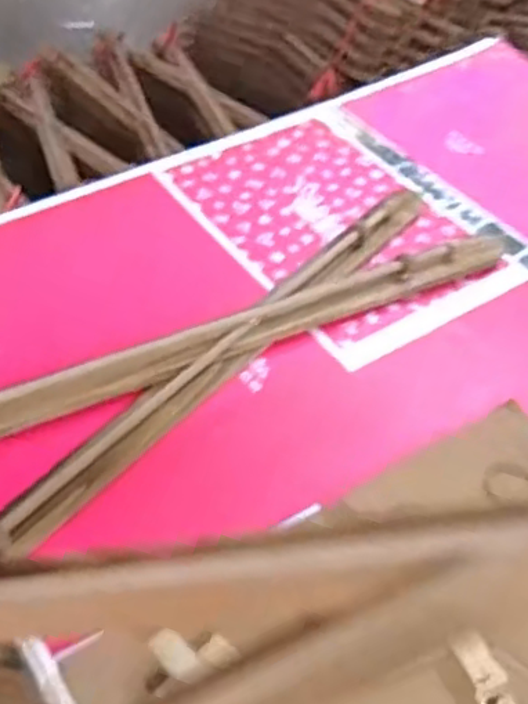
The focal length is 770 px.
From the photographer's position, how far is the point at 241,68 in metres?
1.88

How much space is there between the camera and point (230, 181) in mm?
998

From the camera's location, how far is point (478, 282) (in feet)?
3.01

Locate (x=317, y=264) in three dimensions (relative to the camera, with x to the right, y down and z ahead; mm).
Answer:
(54, -97, 889)

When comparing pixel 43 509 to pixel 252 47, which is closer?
pixel 43 509

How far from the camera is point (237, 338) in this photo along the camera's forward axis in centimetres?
79.7

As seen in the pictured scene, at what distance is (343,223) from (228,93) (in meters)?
1.05

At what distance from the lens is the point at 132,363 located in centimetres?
74.9

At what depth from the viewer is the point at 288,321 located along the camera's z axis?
2.712 ft

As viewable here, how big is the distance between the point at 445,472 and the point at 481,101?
0.63m

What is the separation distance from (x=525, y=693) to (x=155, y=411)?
0.38 metres

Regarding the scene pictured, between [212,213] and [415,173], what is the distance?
275 mm

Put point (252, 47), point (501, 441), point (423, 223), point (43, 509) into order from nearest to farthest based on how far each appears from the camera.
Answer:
point (43, 509) → point (501, 441) → point (423, 223) → point (252, 47)

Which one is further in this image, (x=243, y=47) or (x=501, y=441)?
(x=243, y=47)

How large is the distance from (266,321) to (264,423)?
0.362 feet

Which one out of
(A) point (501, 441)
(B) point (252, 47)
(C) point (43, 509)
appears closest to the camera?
(C) point (43, 509)

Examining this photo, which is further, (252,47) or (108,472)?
(252,47)

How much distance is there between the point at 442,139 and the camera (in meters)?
1.09

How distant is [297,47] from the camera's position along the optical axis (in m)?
1.83

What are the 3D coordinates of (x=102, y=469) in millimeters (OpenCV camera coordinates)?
(-150, 108, 691)

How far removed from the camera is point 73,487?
0.67 metres

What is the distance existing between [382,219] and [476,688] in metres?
0.54

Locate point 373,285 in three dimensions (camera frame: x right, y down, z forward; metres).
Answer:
(0.114, -0.072, 0.869)
